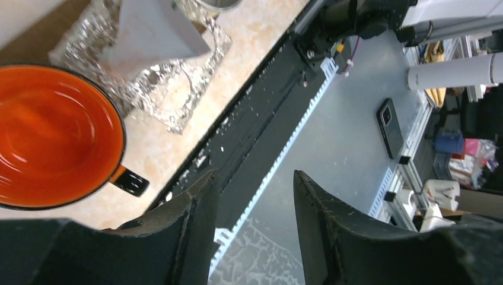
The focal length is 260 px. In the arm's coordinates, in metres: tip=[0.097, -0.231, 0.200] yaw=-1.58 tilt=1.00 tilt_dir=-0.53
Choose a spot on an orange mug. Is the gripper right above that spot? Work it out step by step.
Orange mug: at (53, 136)
Spot straight below the gripper: (155, 151)
Gap right in the picture ≈ -0.095 m
Gap up in the picture ≈ 0.019 m
Picture right, in the arm's axes = (cos(yaw), sin(yaw)) = (cos(-1.58), sin(-1.58)) = (-0.009, -1.000)
Picture up, in the arm's axes = (-sin(yaw), cos(yaw)) = (1.000, -0.009)
Move = gap right × picture right + gap up × picture up = -0.095 × (-0.009, -1.000) + 0.019 × (1.000, -0.009) = (0.020, 0.095) m
Goal = tip + move = (0.097, -0.231) + (0.020, 0.095) = (0.117, -0.136) m
Length of the move = √(0.020² + 0.095²) = 0.097 m
Lined up (within 0.02 m)? 0.097 ≥ 0.02, so no
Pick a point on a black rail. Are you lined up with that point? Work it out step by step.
Black rail: at (255, 107)
Spot straight below the gripper: (155, 151)
Gap right in the picture ≈ 0.149 m
Gap up in the picture ≈ 0.060 m
Picture right, in the arm's axes = (cos(yaw), sin(yaw)) = (cos(-1.58), sin(-1.58)) = (-0.009, -1.000)
Picture up, in the arm's axes = (-sin(yaw), cos(yaw)) = (1.000, -0.009)
Move = gap right × picture right + gap up × picture up = 0.149 × (-0.009, -1.000) + 0.060 × (1.000, -0.009) = (0.059, -0.150) m
Goal = tip + move = (0.097, -0.231) + (0.059, -0.150) = (0.156, -0.381) m
Length of the move = √(0.059² + (-0.150)²) = 0.161 m
Lined up (within 0.02 m)? 0.161 ≥ 0.02, so no
